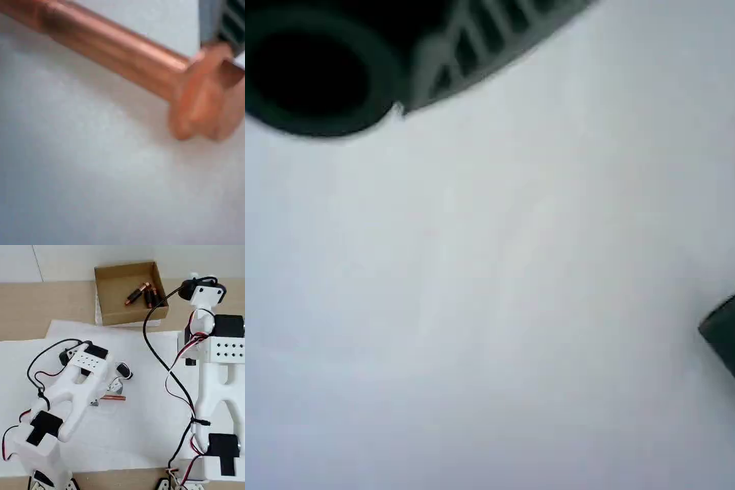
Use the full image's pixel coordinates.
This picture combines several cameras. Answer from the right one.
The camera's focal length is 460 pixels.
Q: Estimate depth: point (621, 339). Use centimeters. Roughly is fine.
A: Looks like 25cm.
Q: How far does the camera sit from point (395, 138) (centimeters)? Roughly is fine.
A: Maybe 25cm.
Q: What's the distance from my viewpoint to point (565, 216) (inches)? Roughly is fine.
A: It's 10in away.
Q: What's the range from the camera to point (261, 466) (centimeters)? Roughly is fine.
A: Depth: 30cm.
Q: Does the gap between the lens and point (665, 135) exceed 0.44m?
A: No
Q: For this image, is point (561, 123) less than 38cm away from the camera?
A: Yes
